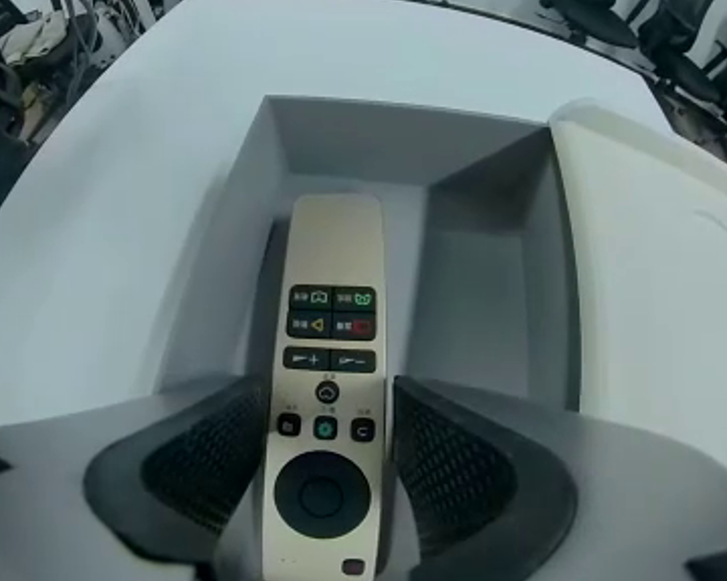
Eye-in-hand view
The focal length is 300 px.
[request] Tell me the distance between the camera and the white table near 126,142. (in centimeters)
[reply] 16.4
[request] What's the camera depth reading for pixel 273,23? (in centimeters)
[reply] 21.8
[request] Pixel 574,53 or pixel 457,124, which one's closer?
[reply] pixel 457,124
